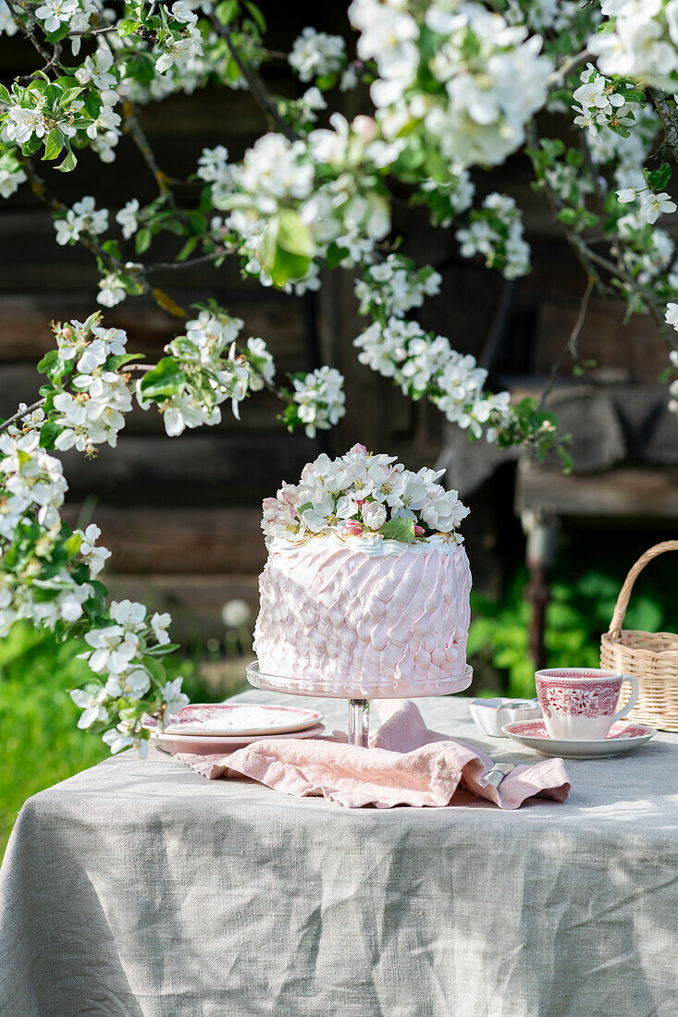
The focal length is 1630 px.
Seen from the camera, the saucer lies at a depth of 1.62 meters.
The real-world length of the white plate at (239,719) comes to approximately 0.18 meters.
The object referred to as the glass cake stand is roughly 0.21 meters long.
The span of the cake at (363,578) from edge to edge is 0.20 meters.
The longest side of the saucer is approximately 0.14 meters.
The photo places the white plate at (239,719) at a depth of 1.73 meters.
